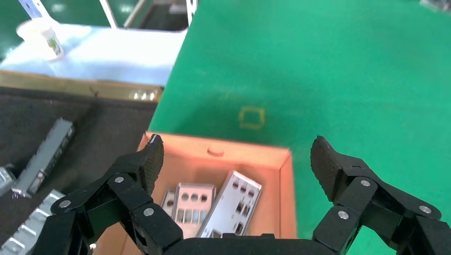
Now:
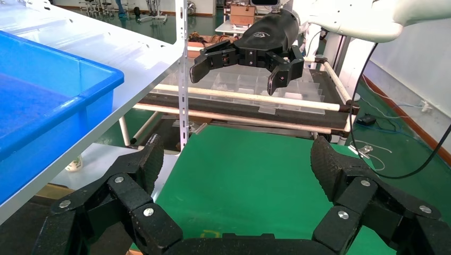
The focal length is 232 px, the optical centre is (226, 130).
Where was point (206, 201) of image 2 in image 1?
[238, 74]
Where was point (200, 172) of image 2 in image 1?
[222, 40]
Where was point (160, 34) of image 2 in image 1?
out of view
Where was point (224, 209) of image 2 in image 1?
[264, 81]
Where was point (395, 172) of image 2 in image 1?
hidden
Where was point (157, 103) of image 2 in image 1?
out of view
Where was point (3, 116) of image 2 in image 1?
out of view
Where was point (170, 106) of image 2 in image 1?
out of view
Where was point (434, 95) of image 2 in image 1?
out of view
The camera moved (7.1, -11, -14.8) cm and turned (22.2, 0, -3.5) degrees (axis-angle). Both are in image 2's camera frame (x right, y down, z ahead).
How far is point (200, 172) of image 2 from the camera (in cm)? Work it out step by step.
Match in image 1: (222, 40)
Lens distortion: small
With the camera's turn undone = (222, 40) rotated by (-22.2, 0, 3.5) degrees = (225, 134)
Parallax in y = 134 - 172 = -38 px
Pixels from centre = 134 - 130 = 4 px
Depth = (focal length * move down - pixels from centre * move ahead) / parallax = (232 * (-11) - 4 * (-14.8)) / (-38) = (-2552 - (-59.2)) / (-38) = -2492.8 / (-38) = 65.6 cm
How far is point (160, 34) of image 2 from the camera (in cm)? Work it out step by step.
Match in image 1: out of view, so can't triangulate
Depth ≈ 424.3 cm
